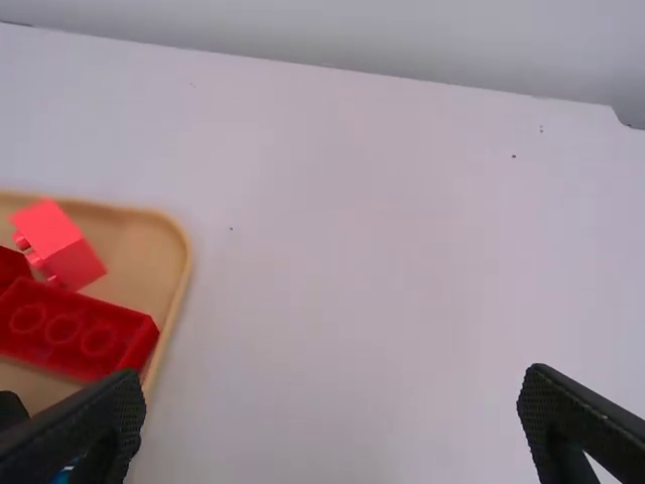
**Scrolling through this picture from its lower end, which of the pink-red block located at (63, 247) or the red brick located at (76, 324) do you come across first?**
The red brick

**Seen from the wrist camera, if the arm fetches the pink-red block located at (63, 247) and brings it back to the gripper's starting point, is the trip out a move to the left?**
Yes

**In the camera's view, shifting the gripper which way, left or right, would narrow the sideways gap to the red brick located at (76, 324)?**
Left

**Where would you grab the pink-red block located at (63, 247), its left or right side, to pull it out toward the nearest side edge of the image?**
Left

